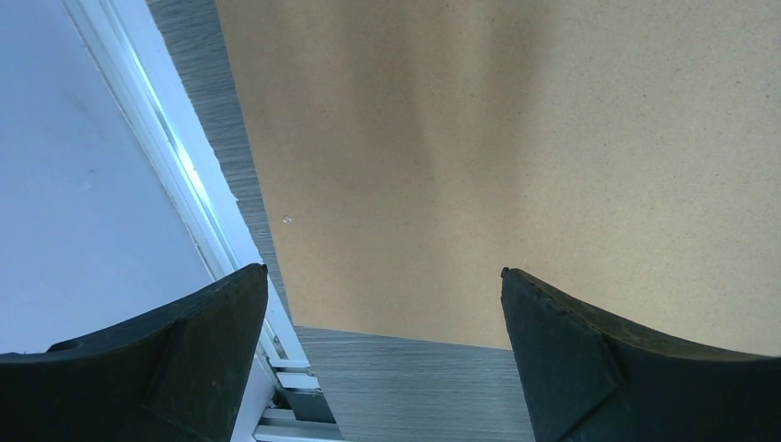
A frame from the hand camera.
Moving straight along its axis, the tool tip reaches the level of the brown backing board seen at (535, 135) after 61 mm.
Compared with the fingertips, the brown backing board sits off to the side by 67 mm right.
